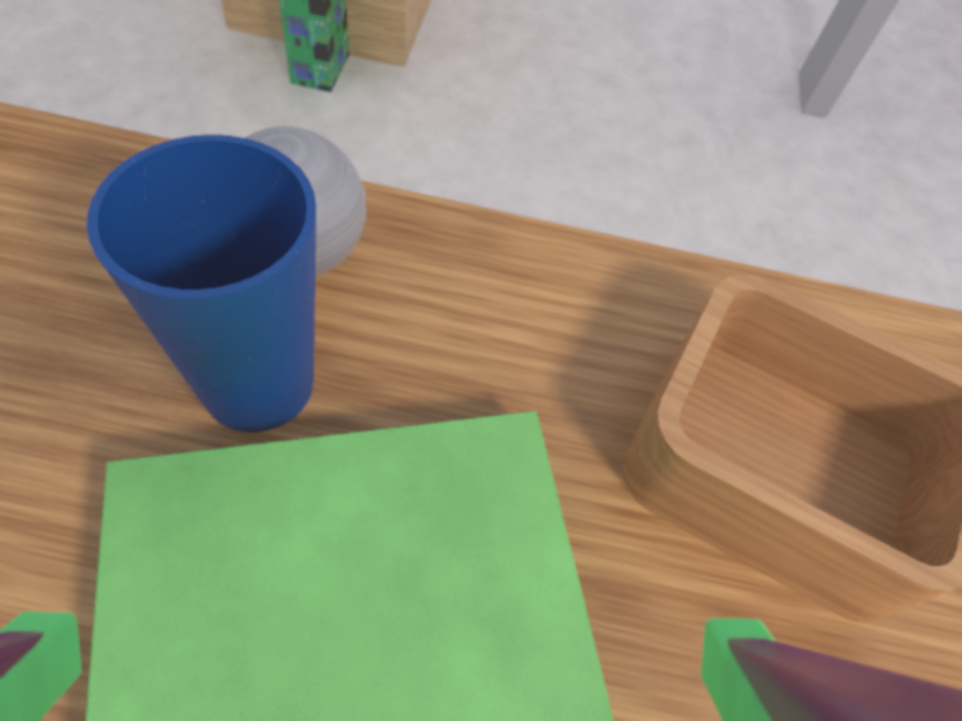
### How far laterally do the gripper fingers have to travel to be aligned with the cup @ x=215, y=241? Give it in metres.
left by 0.087 m

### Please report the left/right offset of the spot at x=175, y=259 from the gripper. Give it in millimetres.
left by 99 mm

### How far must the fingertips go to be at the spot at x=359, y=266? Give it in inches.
10.9 in

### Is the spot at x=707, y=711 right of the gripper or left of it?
right

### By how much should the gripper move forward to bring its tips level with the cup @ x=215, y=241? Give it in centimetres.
19.3 cm

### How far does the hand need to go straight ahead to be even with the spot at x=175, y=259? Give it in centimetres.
18.5 cm

